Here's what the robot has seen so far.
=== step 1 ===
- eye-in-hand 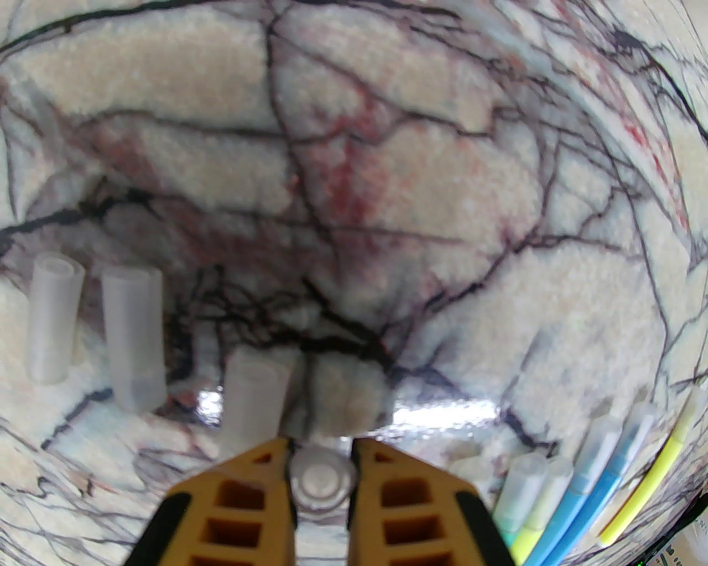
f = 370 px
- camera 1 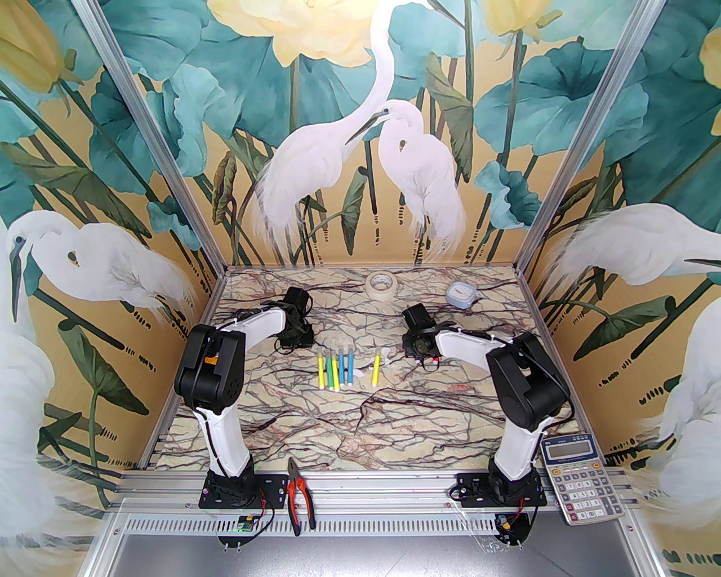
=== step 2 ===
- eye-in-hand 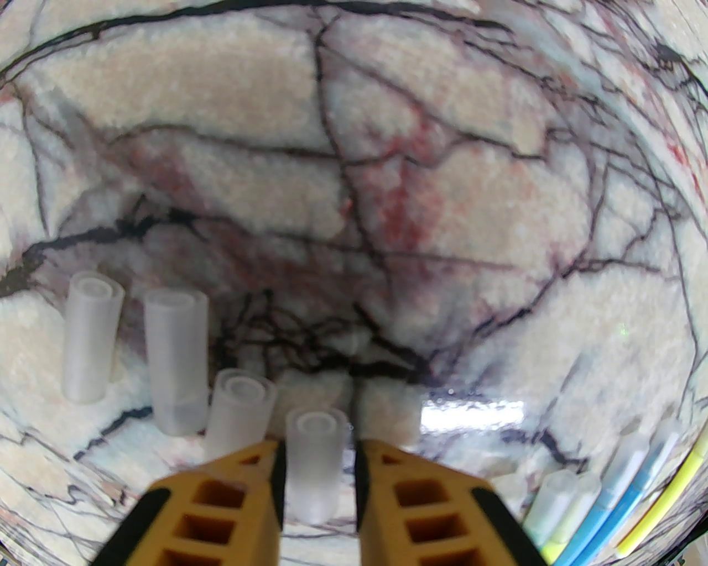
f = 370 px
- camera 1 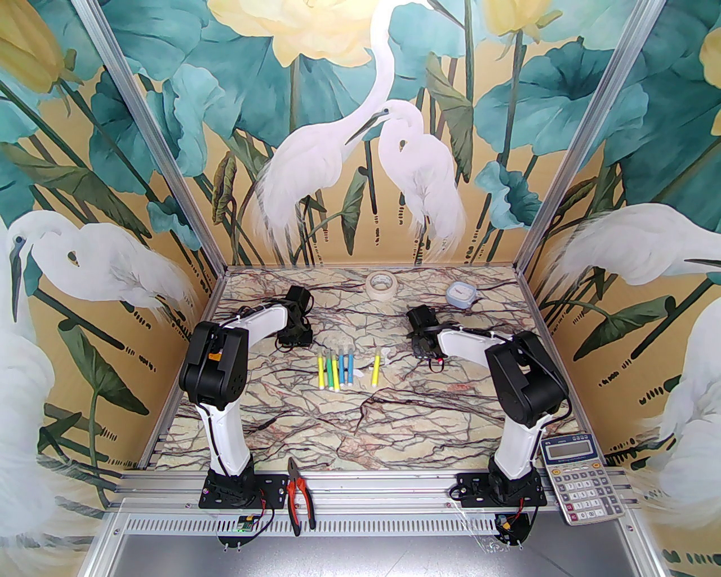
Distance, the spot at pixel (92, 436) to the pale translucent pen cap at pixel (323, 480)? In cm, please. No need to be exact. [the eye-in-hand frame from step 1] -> 9 cm
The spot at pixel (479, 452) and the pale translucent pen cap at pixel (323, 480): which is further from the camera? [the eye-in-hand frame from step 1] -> the spot at pixel (479, 452)
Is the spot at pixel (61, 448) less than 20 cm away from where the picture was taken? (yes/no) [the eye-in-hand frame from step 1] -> yes
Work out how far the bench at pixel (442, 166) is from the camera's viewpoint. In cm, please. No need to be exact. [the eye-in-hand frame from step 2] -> 8 cm
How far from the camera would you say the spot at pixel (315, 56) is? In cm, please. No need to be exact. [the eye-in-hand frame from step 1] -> 8 cm
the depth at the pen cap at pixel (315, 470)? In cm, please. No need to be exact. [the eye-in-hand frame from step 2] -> 9 cm
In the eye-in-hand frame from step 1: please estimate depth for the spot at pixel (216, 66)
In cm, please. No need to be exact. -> 8 cm
